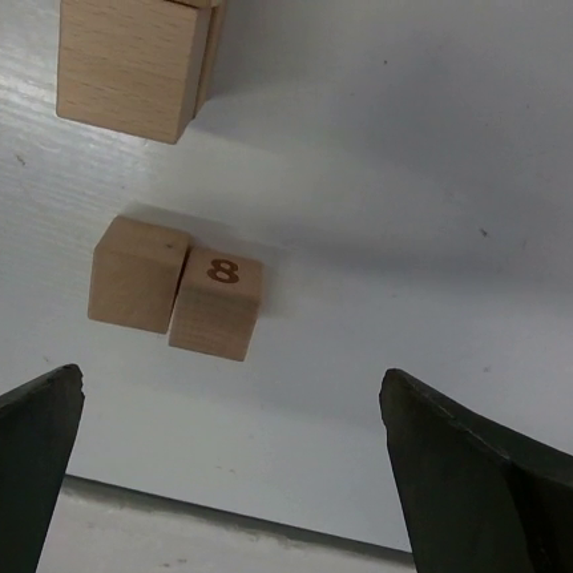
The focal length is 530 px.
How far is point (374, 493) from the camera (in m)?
0.286
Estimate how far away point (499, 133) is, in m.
0.182
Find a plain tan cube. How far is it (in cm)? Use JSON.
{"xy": [138, 258], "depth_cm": 18.1}
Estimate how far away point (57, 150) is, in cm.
19.0
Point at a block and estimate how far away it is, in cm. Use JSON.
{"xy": [221, 286], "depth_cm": 18.7}
